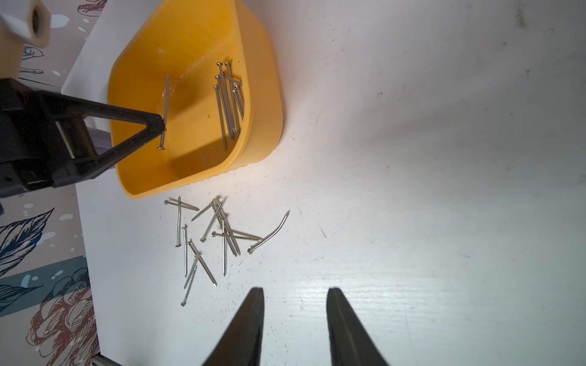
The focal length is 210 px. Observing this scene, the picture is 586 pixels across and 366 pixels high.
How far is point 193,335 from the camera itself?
1.030ft

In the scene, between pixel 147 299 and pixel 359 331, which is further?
pixel 147 299

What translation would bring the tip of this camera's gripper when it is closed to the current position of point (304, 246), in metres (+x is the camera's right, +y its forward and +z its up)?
(0.010, 0.112, -0.011)

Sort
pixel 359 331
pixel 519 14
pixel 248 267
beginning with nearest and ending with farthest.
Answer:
pixel 359 331, pixel 519 14, pixel 248 267

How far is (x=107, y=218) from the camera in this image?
46.3cm

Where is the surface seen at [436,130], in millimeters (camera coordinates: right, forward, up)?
(102, 147, 34)

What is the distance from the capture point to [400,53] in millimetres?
156

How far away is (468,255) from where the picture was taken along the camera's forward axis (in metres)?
0.14

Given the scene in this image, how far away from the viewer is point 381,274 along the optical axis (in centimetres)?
17.2

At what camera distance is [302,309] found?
21.3 centimetres

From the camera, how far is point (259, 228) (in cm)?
23.5

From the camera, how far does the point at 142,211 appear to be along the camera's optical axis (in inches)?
14.78

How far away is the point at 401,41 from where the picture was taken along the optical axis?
6.09 inches

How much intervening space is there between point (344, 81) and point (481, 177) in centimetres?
12.0

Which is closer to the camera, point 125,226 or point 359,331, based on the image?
point 359,331

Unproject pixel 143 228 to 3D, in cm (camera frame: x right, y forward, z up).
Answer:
(-27.5, 37.6, -8.1)

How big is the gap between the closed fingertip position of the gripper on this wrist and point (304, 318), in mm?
143

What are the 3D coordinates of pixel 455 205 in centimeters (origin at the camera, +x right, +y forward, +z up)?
(11.3, 14.4, -1.6)

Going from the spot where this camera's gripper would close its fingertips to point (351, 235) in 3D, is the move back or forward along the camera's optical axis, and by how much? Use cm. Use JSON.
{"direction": "forward", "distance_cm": 8.7}

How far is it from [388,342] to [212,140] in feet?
0.88

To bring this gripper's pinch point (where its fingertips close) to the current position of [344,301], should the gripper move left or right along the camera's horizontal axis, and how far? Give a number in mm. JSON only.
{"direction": "right", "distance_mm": 20}

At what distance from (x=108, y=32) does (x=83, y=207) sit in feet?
1.35

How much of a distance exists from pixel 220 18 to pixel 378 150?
20.8 cm

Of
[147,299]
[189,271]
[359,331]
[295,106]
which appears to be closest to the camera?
[359,331]

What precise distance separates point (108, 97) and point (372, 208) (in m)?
0.34

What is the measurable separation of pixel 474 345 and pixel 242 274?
0.717ft

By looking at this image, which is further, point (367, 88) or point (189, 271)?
point (189, 271)
